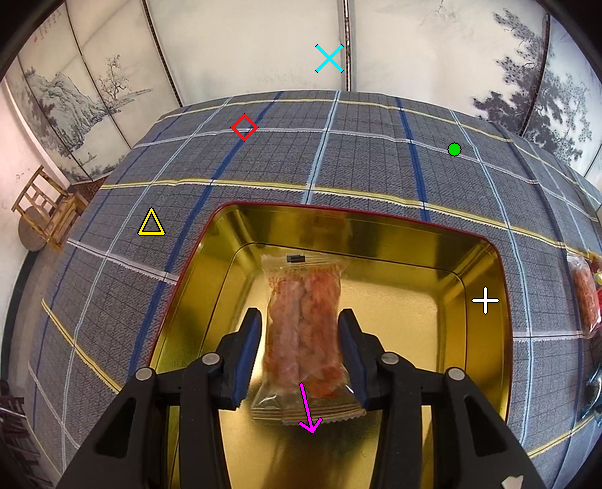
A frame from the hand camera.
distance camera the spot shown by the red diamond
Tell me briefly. The depth is 28.4 centimetres.
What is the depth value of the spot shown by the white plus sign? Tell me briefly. Around 10.5 centimetres.
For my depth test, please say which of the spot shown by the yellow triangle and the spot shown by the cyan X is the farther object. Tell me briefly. The more distant is the spot shown by the cyan X.
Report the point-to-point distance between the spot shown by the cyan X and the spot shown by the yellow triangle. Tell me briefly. Around 50.2 centimetres, point to point.
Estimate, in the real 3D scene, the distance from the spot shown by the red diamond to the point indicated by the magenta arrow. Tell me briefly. 34.5 centimetres or so.
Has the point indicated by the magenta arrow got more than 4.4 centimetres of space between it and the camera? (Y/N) Y
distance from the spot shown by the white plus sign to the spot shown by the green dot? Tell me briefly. ~22.3 centimetres
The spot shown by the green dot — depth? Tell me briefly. About 22.7 centimetres from the camera.
